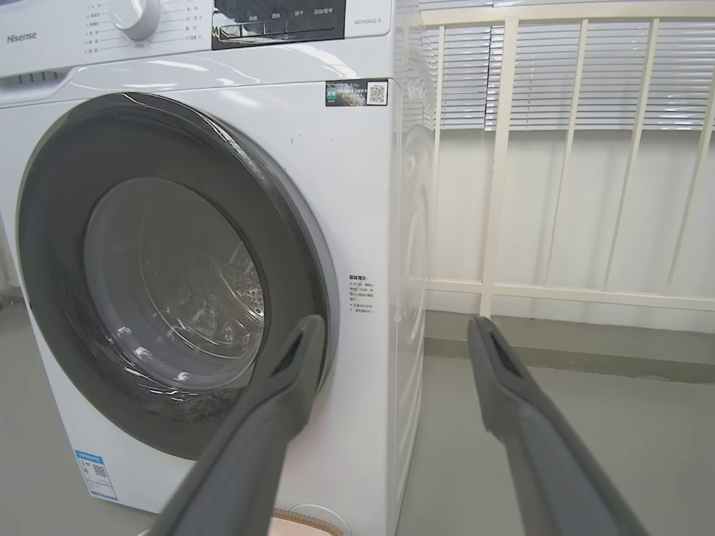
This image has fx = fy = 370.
Tell me if the spot at pixel x=391, y=476 is nearer to the camera than 100 cm. Yes or no?

yes

what is distance of the spot at pixel x=325, y=295 to the camera
Reply in plain English.

About 41.9 cm from the camera.

I'm wondering how far the spot at pixel x=23, y=328 is from the spot at pixel x=16, y=158. Reply in plain English.

The distance is about 151.0 cm.

Looking at this photo, is the spot at pixel x=596, y=84 or the spot at pixel x=649, y=415 farther from where the picture was taken? Reply in plain English.

The spot at pixel x=596, y=84, by depth.

Depth reading at the spot at pixel x=712, y=190? Reply in plain English.

I'd estimate 110.0 cm.

